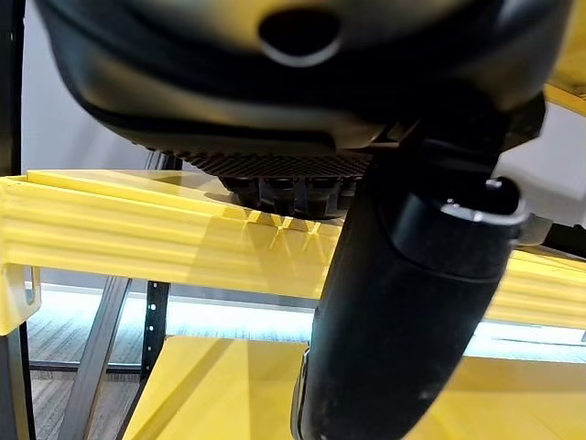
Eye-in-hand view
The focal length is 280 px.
What is the distance between the camera and the surface at (342, 267) in millimeters? Leave out the unit.

67

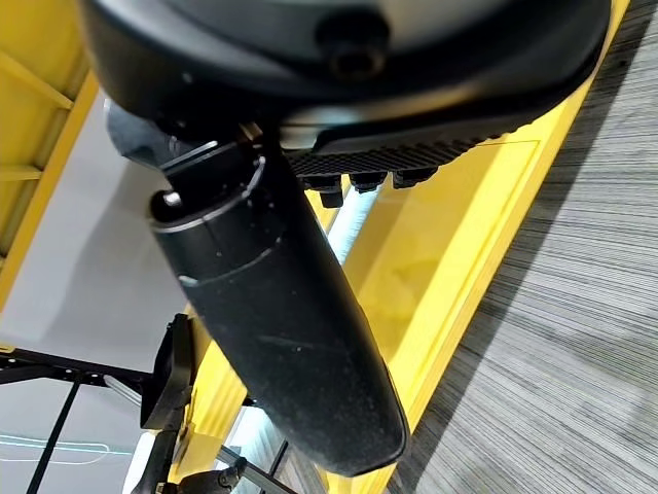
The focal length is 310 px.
What is the distance between the camera and the surface at (575, 387) in millimeters? Leave out the unit.

561

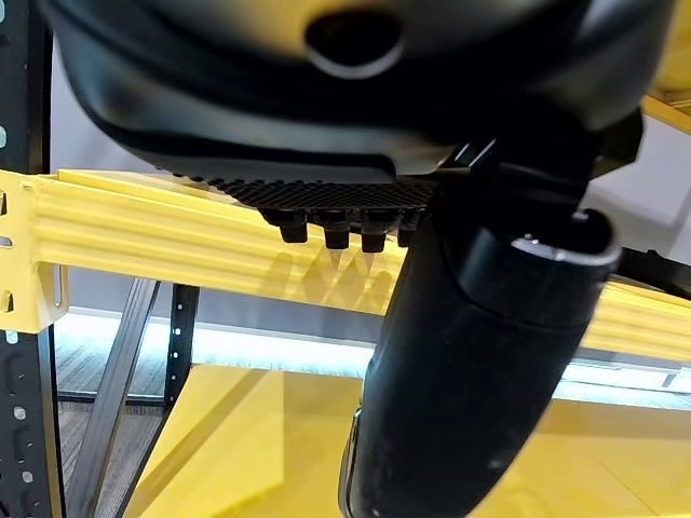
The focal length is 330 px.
What is the distance between the camera and the surface at (419, 209) in millimeters? Leave out the unit.

86

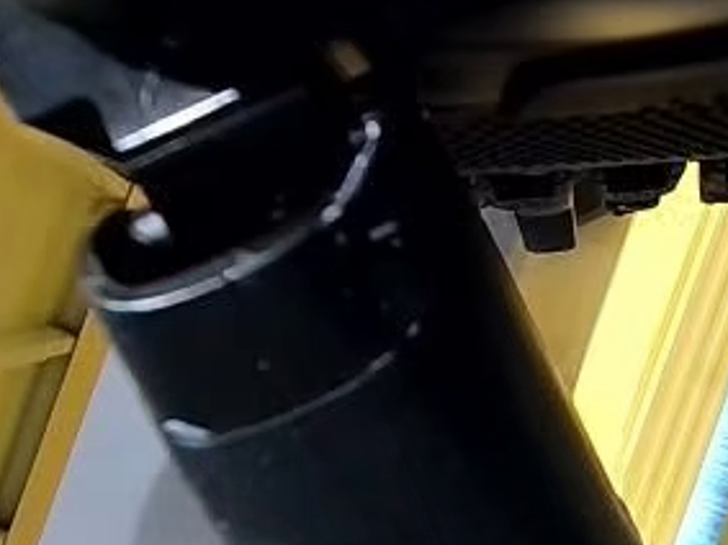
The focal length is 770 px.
What is the distance between the camera and the surface at (544, 507) in millimeters? Leave out the unit.

65

